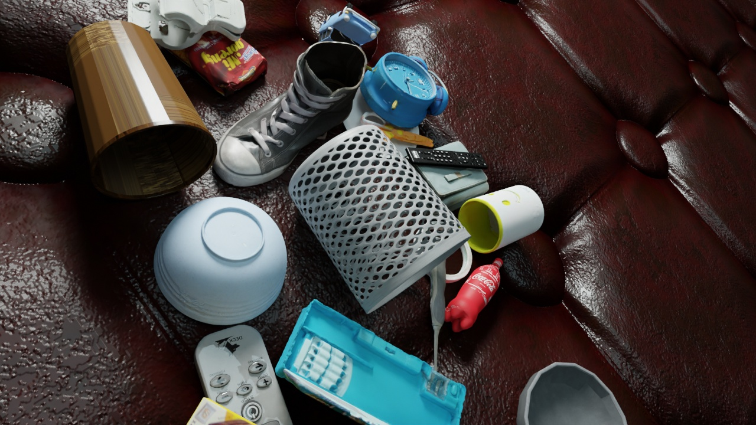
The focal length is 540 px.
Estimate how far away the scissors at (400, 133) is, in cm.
83.5
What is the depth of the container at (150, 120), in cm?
61.3
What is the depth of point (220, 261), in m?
0.564
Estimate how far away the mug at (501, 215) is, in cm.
81.7
